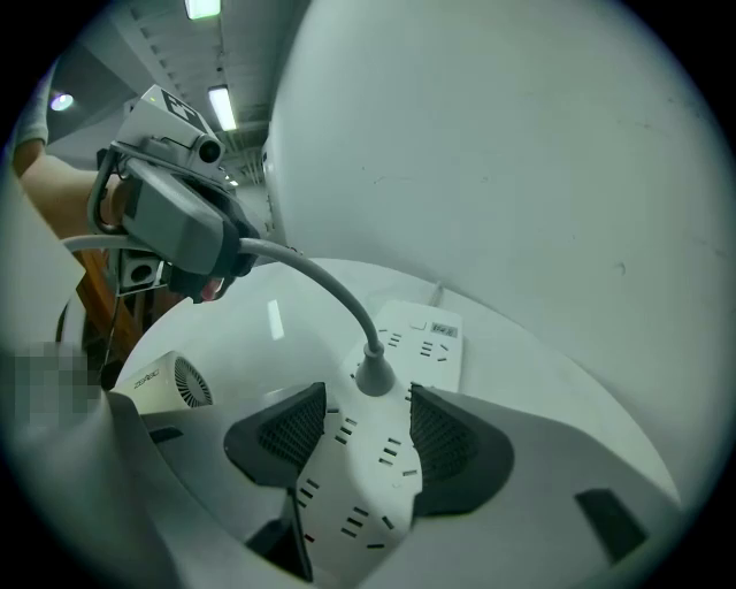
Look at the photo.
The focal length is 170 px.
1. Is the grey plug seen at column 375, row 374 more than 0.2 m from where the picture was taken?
nope
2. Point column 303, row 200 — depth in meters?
1.019 m
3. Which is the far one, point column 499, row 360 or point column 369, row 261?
point column 369, row 261
